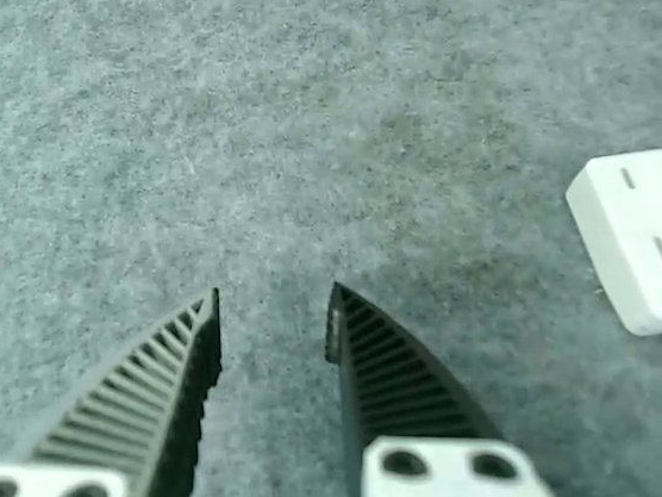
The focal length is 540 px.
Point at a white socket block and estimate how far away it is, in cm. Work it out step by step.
Location: (616, 193)
Edges: (614, 156), (614, 308)
Span in the image = 308 − 156 = 152 px
Physical span ≈ 4.3 cm
Distance = focal length × physical span ÷ span in the image = 540 × 4.3 ÷ 152 = 15.3 cm
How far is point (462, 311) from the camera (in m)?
0.161
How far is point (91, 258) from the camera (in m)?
0.187
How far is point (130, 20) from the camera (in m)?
0.233
